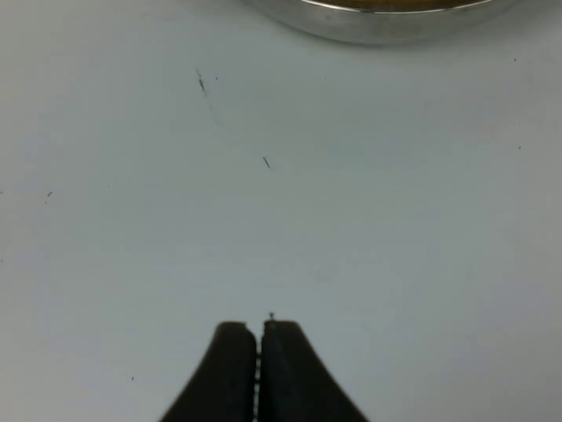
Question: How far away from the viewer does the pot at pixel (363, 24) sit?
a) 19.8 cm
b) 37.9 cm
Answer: b

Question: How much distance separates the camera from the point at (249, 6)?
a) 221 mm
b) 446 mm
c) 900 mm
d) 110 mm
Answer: b

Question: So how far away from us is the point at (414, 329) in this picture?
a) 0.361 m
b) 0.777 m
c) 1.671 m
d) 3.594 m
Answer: a

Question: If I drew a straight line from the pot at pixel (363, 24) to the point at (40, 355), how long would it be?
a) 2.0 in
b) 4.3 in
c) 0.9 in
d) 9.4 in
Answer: d

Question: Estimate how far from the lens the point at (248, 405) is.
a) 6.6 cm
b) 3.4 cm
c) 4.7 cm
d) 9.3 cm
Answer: d

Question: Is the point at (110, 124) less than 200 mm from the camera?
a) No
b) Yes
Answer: a

